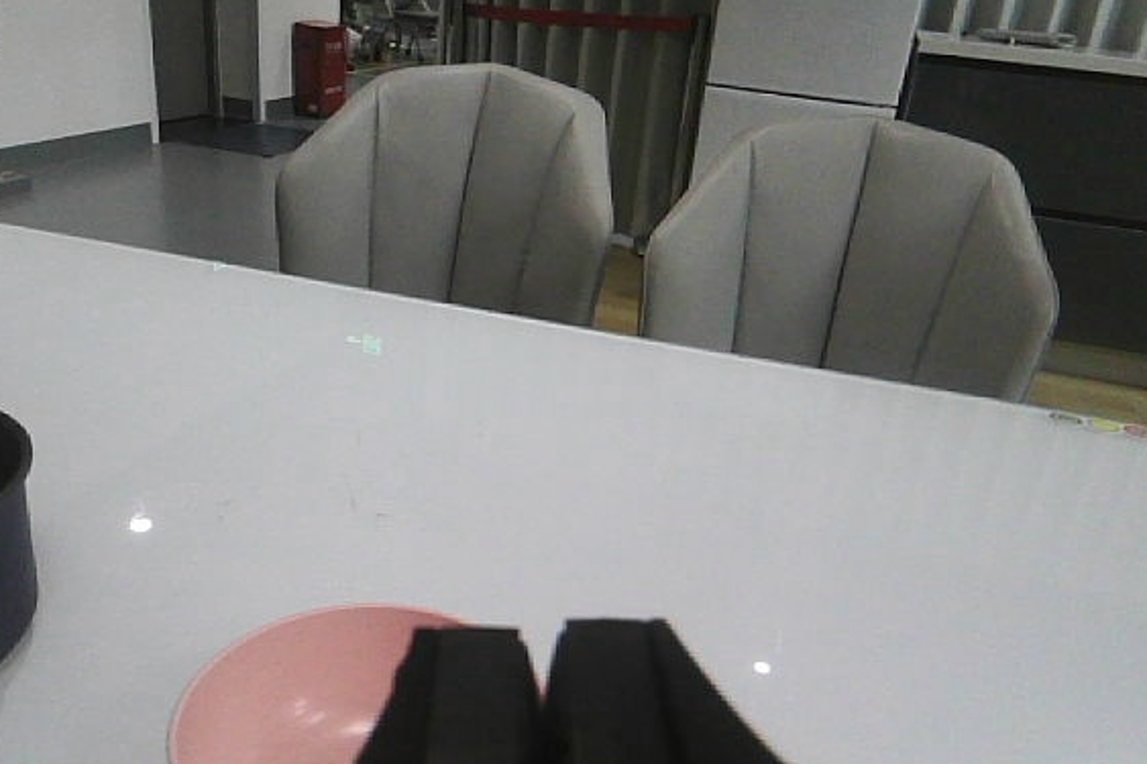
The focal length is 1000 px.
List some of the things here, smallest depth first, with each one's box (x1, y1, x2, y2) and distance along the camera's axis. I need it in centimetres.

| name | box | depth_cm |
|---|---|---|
| beige chair | [644, 118, 1057, 399] | 123.1 |
| beige chair | [277, 65, 613, 324] | 140.4 |

